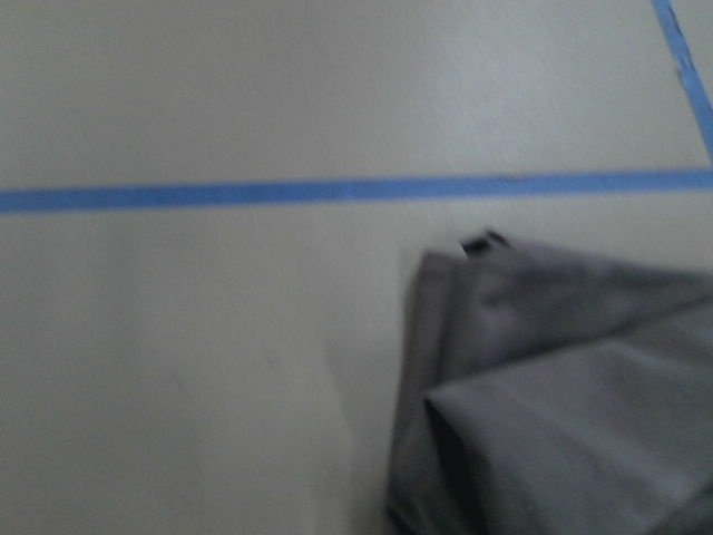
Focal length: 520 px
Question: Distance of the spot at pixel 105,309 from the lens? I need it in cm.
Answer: about 20.3 cm

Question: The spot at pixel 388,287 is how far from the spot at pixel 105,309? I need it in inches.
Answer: about 4.4 in

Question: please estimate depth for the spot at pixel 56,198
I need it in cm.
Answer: about 21.9 cm

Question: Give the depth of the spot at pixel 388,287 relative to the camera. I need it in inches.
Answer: about 8.3 in

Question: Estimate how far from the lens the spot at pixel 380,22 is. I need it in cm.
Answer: about 26.0 cm

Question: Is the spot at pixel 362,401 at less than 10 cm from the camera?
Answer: no

